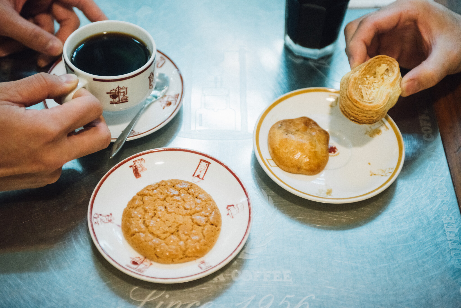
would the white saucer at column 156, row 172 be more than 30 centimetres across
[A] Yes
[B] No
[B] No
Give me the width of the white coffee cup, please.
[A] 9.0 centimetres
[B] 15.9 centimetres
[A] 9.0 centimetres
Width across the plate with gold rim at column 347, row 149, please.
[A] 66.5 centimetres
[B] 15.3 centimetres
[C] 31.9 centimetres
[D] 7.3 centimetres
[B] 15.3 centimetres
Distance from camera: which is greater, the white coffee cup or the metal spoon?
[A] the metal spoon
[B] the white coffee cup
[A] the metal spoon
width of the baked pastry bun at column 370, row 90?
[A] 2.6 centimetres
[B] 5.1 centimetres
[B] 5.1 centimetres
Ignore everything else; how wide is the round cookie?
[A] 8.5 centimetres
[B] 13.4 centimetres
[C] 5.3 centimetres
[A] 8.5 centimetres
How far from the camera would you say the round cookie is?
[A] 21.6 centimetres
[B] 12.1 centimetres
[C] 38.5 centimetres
[C] 38.5 centimetres
